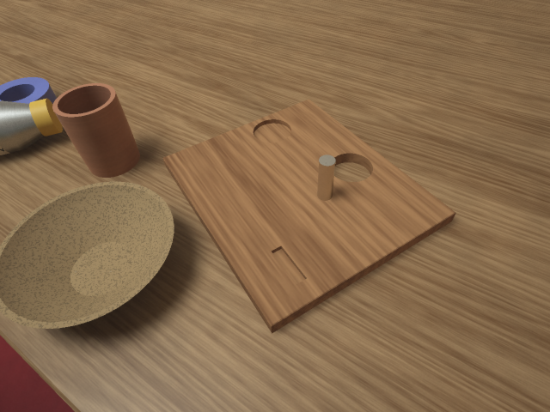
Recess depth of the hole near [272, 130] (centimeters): 0.4
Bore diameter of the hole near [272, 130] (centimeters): 3.2
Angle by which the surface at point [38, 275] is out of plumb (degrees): 49
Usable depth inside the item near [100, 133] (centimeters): 5.1
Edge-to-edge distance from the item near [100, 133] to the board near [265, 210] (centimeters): 2.5
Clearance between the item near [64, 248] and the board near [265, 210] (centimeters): 2.5
